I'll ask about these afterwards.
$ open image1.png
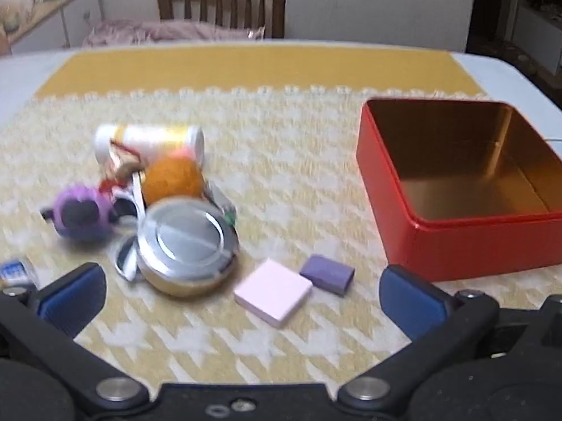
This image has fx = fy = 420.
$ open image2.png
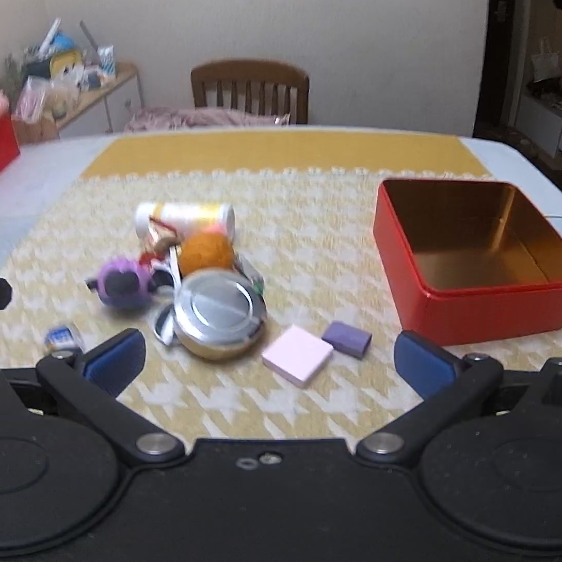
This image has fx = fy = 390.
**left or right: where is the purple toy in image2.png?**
left

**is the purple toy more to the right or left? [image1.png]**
left

